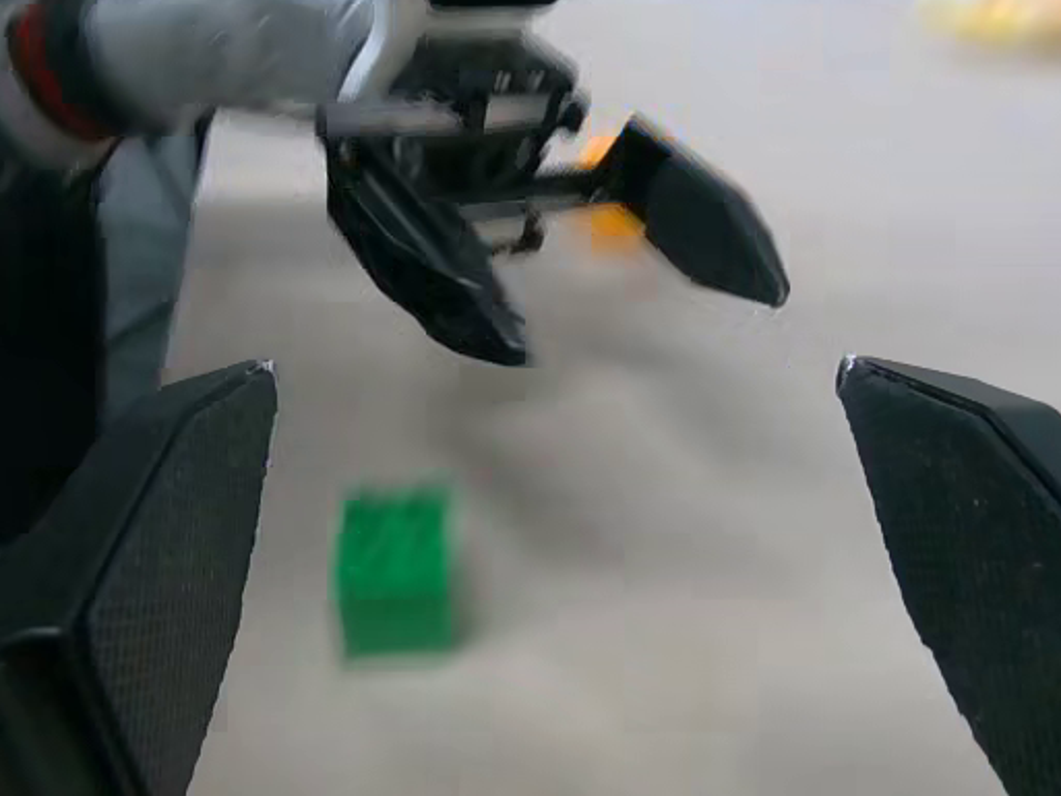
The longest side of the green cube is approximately 42 mm.
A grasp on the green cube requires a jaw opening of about 29 mm.
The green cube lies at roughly 198 mm from the camera.
